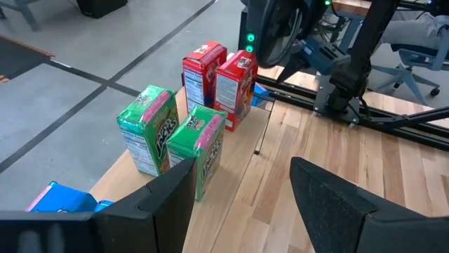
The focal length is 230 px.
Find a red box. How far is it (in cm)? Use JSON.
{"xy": [237, 72], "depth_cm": 33.4}
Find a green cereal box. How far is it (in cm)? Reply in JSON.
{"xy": [147, 120], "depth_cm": 26.7}
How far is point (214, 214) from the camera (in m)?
0.32
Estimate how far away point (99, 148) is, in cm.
157.0
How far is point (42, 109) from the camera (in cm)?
179.2
